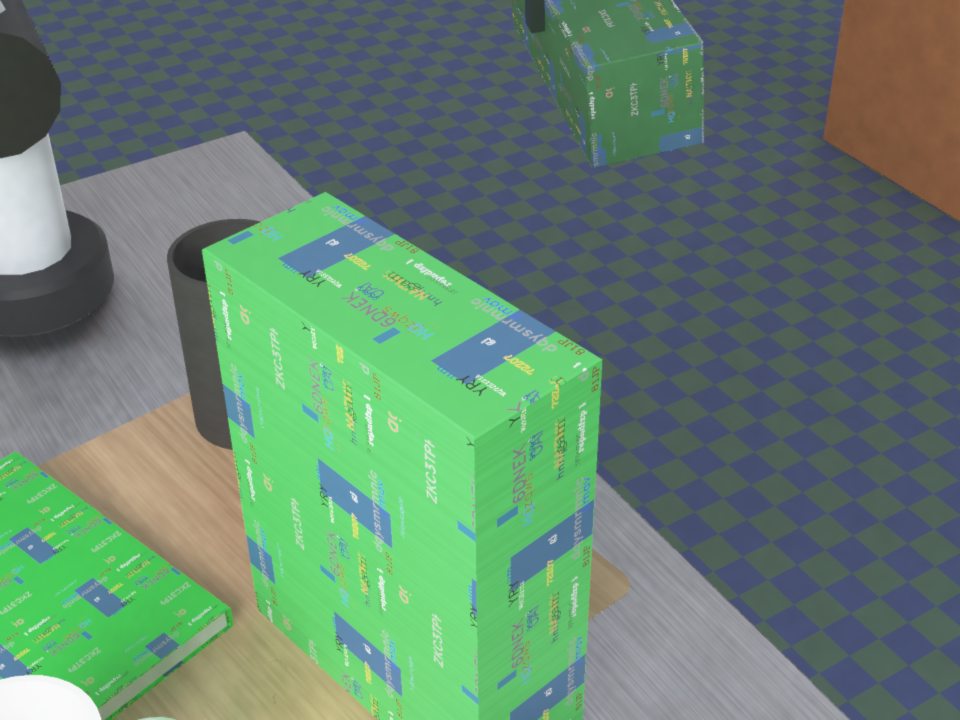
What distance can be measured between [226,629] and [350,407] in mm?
212

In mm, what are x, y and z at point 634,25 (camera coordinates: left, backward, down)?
(-101, -938, -218)

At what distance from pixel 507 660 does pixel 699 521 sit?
4.850ft

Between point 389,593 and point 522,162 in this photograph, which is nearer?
point 389,593

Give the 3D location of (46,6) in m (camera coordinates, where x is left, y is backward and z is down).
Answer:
(1.027, -3.406, -0.838)

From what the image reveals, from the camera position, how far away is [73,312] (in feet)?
2.982

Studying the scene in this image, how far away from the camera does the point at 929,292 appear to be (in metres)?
2.458

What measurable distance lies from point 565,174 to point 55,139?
1.034 meters

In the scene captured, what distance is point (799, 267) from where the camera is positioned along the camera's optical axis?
252.1 cm

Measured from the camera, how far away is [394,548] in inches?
22.76

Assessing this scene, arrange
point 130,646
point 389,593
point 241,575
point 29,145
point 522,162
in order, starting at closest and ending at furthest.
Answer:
point 389,593 → point 130,646 → point 241,575 → point 29,145 → point 522,162

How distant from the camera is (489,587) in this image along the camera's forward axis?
1.797 feet

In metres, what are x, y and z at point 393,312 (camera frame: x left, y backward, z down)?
(0.033, -0.553, -0.018)

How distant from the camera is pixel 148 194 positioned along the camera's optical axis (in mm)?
1041

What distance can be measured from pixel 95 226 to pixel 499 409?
51.8 centimetres

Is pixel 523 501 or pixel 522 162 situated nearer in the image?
pixel 523 501

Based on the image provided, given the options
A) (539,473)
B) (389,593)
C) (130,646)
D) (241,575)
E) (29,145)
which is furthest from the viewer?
(29,145)

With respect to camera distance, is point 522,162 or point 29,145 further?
point 522,162

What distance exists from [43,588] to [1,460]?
106 millimetres

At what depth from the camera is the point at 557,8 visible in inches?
38.05

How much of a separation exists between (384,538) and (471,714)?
83mm

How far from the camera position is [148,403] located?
2.804ft

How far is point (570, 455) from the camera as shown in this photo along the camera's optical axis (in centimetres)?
54.5
